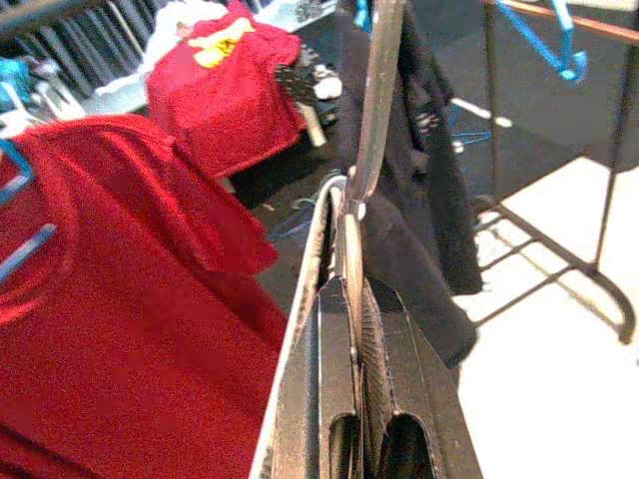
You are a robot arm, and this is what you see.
What distance separates the surface at (195, 301) from the surface at (26, 150) in cm? Format: JSON

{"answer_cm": 23.4}

Distance, the surface at (182, 301) to the surface at (88, 264) in cm? Format: JSON

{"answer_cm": 11.6}

Say whether the surface at (363, 340) sits closer to the lens than the surface at (69, 189) does. Format: JSON

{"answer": true}

